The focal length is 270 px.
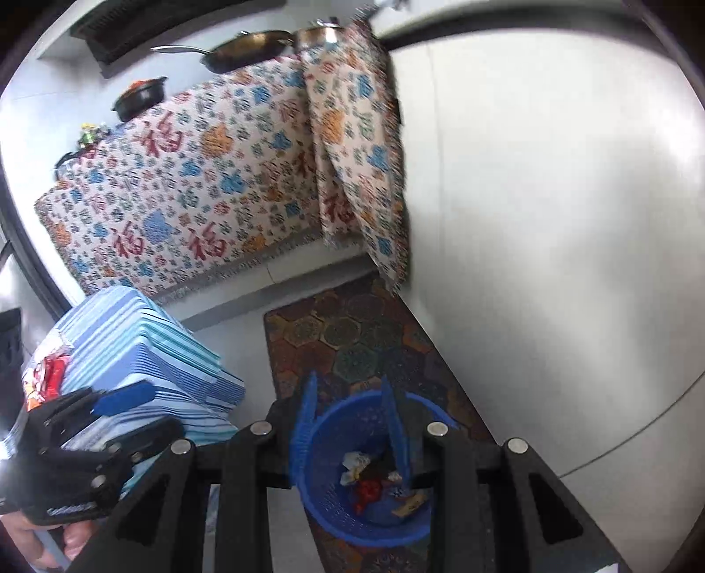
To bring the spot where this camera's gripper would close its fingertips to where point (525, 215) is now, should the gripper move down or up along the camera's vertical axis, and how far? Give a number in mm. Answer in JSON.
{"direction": "up", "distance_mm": 129}

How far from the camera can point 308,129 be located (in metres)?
0.595

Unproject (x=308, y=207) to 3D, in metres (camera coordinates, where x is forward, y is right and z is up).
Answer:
(0.743, -0.114, 0.277)

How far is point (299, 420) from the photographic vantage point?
8.2cm

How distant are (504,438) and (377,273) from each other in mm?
718

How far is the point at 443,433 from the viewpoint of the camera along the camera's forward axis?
2.73 inches

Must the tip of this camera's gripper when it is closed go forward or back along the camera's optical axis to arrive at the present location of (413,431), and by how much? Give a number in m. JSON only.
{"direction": "back", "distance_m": 0.055}

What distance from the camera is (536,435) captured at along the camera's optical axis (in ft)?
0.989

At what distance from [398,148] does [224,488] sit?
49.4 centimetres

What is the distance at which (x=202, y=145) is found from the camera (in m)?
0.525

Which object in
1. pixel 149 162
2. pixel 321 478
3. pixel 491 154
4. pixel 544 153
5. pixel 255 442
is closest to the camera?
pixel 255 442

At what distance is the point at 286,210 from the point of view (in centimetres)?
72.6

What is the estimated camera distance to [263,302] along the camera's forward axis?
3.055ft

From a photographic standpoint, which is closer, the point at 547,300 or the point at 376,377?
the point at 547,300

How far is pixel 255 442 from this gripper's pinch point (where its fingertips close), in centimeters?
6.9

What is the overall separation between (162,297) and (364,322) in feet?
2.212

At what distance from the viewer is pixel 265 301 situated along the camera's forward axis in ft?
3.037

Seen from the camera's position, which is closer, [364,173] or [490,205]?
[490,205]

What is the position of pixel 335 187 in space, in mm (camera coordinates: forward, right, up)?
(655, -33, 301)

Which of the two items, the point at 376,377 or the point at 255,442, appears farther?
the point at 376,377

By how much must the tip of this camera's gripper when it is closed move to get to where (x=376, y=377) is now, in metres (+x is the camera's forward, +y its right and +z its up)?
(0.558, 0.073, -0.158)

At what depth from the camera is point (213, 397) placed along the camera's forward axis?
18.67 inches

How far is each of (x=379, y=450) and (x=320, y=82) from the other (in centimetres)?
80.4

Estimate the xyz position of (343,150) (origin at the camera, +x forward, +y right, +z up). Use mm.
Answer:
(511, -10, 327)

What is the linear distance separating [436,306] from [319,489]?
0.409 metres

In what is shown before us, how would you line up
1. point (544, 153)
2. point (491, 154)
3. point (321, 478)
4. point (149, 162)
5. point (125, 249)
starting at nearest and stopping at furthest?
point (544, 153), point (491, 154), point (321, 478), point (149, 162), point (125, 249)

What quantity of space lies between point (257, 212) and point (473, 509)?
2.541 ft
